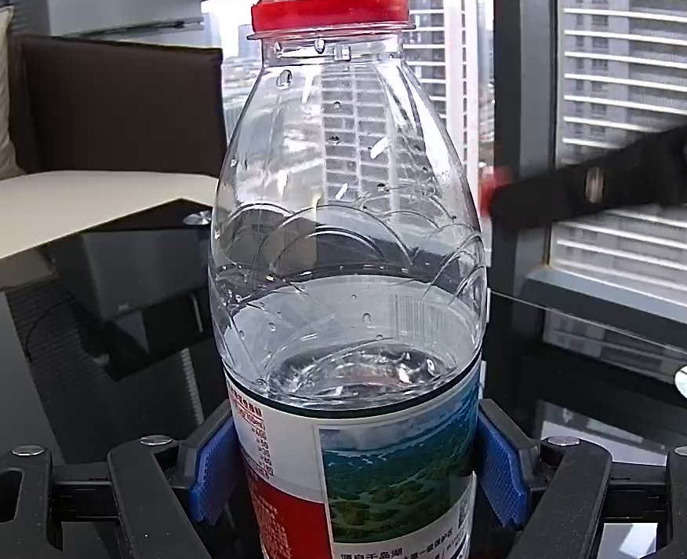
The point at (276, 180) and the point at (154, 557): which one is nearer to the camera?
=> the point at (154, 557)
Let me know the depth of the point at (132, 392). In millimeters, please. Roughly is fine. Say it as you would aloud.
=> two hundred eighty-six millimetres
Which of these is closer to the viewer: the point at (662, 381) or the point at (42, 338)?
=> the point at (662, 381)
